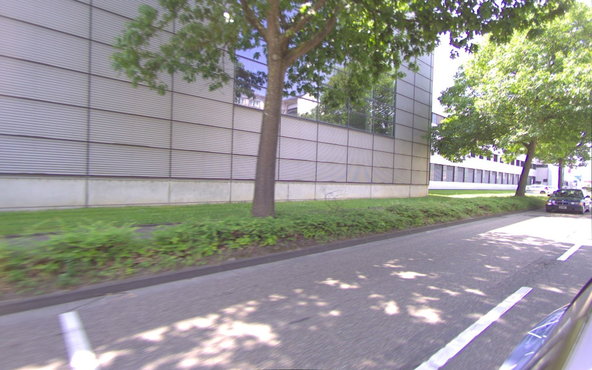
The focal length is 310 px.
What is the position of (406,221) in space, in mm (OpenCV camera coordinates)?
(3506, 1188, 9410)

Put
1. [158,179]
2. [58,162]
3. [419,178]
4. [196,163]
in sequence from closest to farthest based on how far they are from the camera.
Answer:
1. [58,162]
2. [158,179]
3. [196,163]
4. [419,178]

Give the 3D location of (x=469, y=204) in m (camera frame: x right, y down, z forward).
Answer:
(7.77, 0.98, 13.42)

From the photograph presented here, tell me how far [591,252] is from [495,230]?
10.3ft

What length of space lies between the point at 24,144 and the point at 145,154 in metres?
3.44

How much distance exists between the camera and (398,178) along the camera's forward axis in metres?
23.4

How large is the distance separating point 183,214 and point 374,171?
48.8ft

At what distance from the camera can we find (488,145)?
2578 cm

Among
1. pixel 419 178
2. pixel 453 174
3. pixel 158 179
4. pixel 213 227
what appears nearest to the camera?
pixel 213 227

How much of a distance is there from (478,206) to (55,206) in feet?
53.1

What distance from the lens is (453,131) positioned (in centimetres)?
2267

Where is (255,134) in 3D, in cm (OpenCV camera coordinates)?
(-174, -214, 1466)

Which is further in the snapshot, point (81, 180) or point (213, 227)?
point (81, 180)

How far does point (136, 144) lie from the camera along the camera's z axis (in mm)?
11322

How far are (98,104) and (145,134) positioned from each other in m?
1.74

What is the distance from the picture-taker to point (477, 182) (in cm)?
5022

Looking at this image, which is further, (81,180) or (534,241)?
(81,180)

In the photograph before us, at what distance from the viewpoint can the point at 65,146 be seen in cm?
991

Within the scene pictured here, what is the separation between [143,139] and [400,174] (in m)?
18.4

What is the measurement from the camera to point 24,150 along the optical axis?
9307 millimetres

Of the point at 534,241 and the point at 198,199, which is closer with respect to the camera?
the point at 534,241

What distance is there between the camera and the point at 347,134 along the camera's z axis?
19215 millimetres

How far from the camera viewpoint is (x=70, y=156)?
10034 mm
